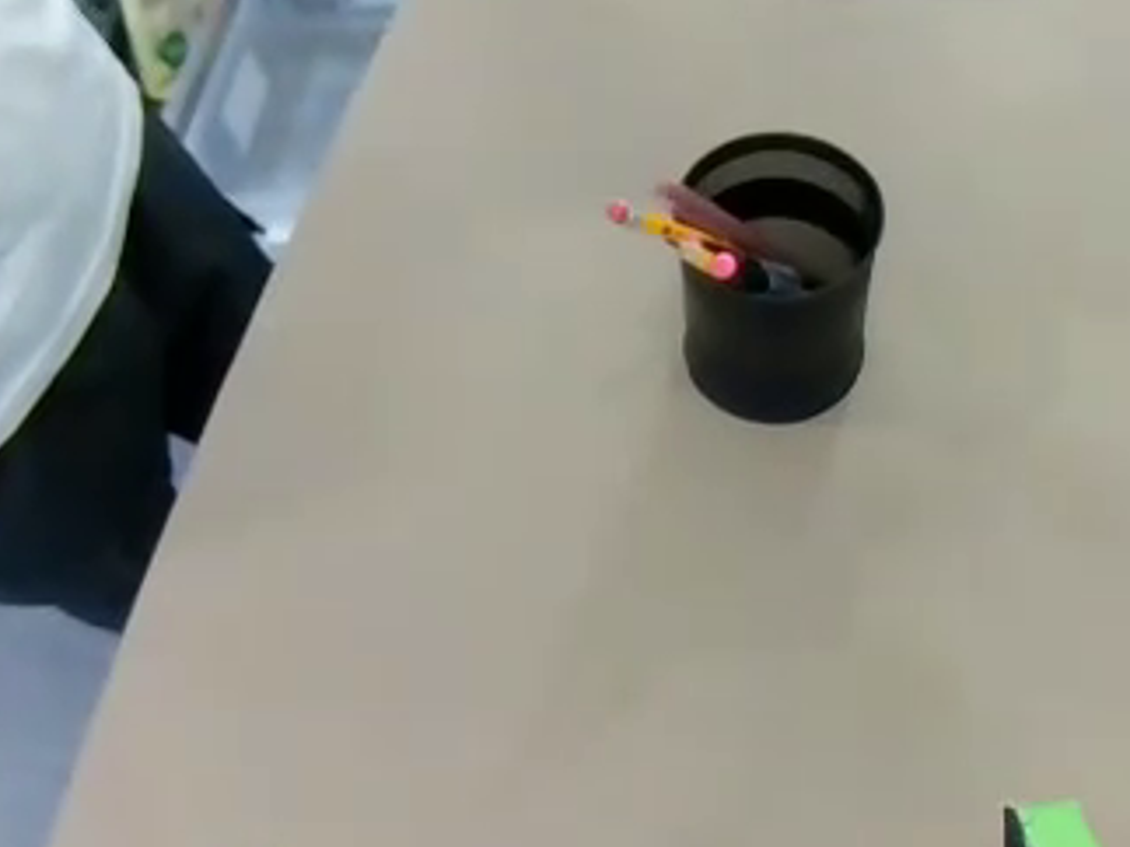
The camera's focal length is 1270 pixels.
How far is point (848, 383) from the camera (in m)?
0.550
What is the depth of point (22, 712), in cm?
153.6
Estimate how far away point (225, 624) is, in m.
0.537
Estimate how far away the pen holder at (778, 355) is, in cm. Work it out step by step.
True span ~ 12.4 cm
Opposite edges: (776, 422), (787, 135)
Span in pixels = sqrt((787 - 776)**2 + (422 - 135)**2) = 287 px
Depth = focal length * true span / span in pixels = 1270 * 12.4 / 287 = 54.9 cm
